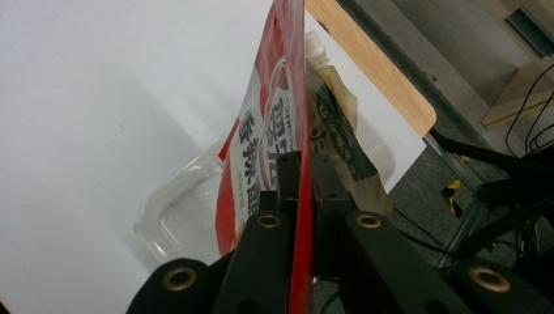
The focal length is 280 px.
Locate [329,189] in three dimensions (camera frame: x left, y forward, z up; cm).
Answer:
(-1.6, 8.2, -0.9)

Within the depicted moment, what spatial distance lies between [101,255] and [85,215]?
43 millimetres

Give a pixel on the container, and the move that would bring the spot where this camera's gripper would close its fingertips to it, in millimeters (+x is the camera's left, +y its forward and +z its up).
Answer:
(177,216), offset (116, 193, -55)

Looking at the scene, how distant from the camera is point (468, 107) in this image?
1404 mm

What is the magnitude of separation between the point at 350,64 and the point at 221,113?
0.735 ft

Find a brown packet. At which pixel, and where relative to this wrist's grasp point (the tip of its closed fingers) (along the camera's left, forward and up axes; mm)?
(342, 140), offset (-41, 99, 21)

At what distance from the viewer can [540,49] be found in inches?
43.01

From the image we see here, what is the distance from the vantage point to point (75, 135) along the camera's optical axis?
300 mm

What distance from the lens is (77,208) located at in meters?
0.281

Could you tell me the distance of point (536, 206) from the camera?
1.009 m

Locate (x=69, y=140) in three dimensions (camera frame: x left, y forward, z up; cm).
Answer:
(21.7, 29.7, 1.8)

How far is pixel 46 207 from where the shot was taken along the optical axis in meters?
0.273

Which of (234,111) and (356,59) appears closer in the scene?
(234,111)

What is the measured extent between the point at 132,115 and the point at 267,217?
30.4cm

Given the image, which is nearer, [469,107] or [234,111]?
[234,111]

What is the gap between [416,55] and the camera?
4.620ft

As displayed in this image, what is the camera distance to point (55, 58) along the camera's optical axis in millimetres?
317

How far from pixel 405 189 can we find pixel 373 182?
1.072 meters

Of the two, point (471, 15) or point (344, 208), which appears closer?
point (344, 208)
